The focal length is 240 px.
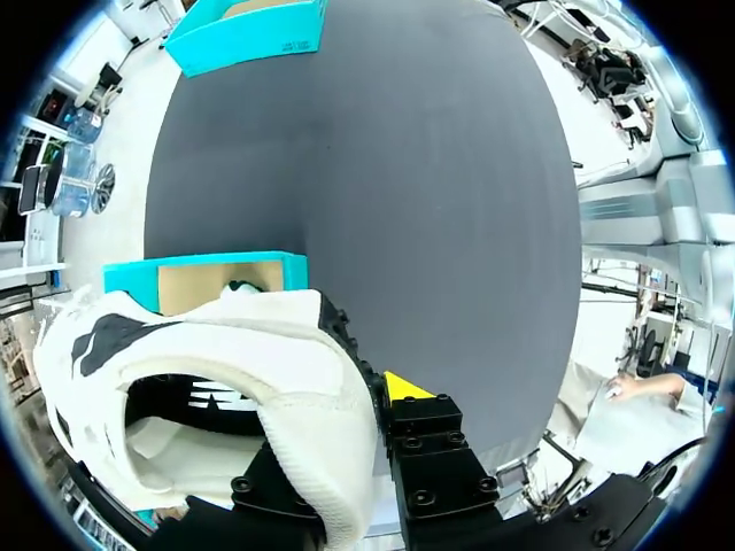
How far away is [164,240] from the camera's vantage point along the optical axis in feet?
1.05

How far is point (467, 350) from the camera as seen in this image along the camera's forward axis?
41.2 cm

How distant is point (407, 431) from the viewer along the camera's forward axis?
7.0cm

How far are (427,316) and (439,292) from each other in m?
0.04

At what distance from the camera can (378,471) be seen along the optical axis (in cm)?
41.7

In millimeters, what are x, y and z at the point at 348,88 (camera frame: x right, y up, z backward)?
(-31, 346, -335)

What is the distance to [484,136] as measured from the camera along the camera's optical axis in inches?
14.80

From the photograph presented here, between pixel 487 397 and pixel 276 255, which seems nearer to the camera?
pixel 276 255

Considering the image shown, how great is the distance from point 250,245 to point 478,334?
423 millimetres

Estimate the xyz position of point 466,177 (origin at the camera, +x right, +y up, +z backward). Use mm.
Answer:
(181, 186, -379)

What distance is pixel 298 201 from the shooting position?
0.35 meters

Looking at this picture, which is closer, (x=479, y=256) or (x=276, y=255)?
(x=276, y=255)

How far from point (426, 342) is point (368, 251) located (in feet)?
0.60

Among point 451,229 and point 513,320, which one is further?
point 513,320

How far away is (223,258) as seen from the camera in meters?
0.21

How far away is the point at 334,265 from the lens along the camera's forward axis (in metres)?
0.36

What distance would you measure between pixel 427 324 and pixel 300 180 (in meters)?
0.31

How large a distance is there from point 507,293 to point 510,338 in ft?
0.32

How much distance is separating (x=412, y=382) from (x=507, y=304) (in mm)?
235

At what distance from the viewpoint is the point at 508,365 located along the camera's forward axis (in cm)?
43.3

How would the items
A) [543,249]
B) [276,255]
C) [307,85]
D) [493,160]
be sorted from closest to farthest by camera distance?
[276,255] → [307,85] → [493,160] → [543,249]

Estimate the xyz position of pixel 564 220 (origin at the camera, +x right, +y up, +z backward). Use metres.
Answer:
(0.475, 0.145, -0.422)

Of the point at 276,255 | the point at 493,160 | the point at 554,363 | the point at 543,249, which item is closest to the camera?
the point at 276,255
